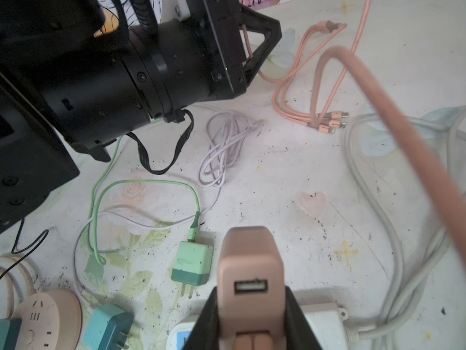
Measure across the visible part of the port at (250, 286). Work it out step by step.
Real span ~ 1.3 cm
Endpoints: (234, 287), (268, 285)
Span in the image = sqrt((268 - 234)**2 + (287 - 285)**2) = 34 px
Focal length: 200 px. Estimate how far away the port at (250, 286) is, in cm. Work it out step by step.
Depth = focal length * real span / span in the image = 200 * 1.3 / 34 = 7.6 cm
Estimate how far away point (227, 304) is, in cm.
7.3
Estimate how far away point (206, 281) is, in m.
0.251
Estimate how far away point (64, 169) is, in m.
0.121
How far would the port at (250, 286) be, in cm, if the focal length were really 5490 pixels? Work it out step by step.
Depth = focal length * real span / span in the image = 5490 * 1.3 / 34 = 209.9 cm
